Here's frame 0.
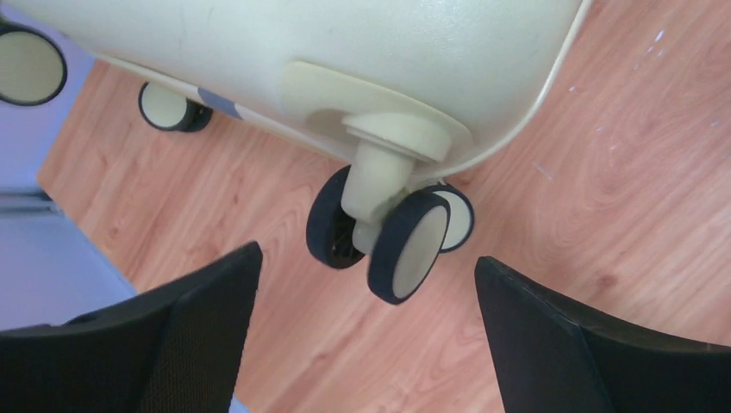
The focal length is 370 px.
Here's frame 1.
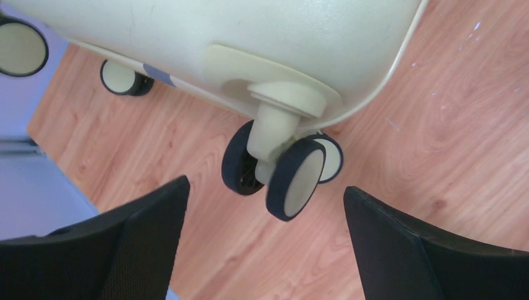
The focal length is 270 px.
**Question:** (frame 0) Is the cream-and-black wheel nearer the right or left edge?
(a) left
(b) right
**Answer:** (a)

